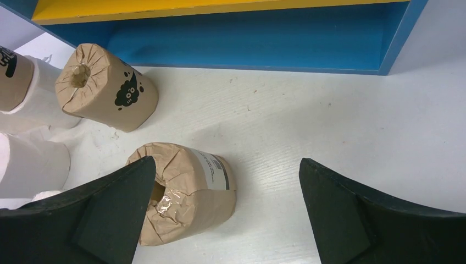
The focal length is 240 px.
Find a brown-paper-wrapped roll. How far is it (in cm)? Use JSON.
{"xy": [193, 198], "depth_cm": 22.8}
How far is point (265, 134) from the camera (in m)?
0.34
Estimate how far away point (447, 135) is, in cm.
26.3
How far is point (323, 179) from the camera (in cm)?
11.0
